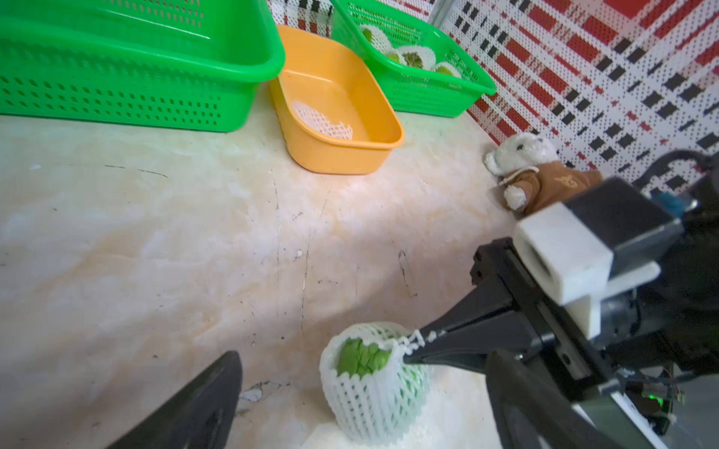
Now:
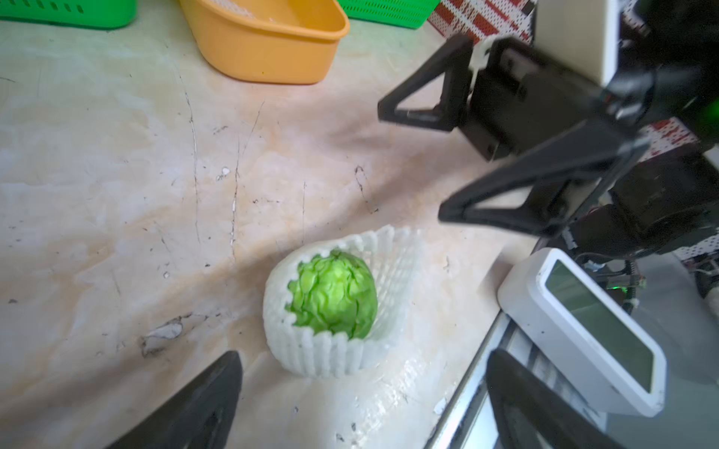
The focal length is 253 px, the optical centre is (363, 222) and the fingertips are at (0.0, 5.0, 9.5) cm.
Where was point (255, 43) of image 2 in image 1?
[331, 152]
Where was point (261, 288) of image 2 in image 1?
[321, 362]
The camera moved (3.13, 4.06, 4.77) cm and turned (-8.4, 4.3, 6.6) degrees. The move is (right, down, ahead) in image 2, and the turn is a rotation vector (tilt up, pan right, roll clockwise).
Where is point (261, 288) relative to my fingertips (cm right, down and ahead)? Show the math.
In image 1: (321, 362)
Lens distortion: small
With the camera's turn undone = (321, 362) rotated by (8.4, -4.3, -6.6) degrees = (318, 323)
Shift in x = 318 − 261 = 57 px
Pixels from centre = 318 − 363 = -45 px
Depth = (focal length × move right − pixels from centre × move ahead) ÷ shift = (253 × 3.13 − (-45) × 4.77) ÷ 57 = (791.89 − (-214.65)) ÷ 57 = 1006.54 ÷ 57 = 17.7 cm
Right of the camera ≈ -7.1 cm
Down from the camera ≈ 4.4 cm
From the fingertips = (right, down, depth) − fingertips = (-7.1, 4.4, 17.7) − (0.0, 5.0, 9.5) = (-7.1, -0.6, 8.2) cm
Would the fingertips close on that exact spot? no
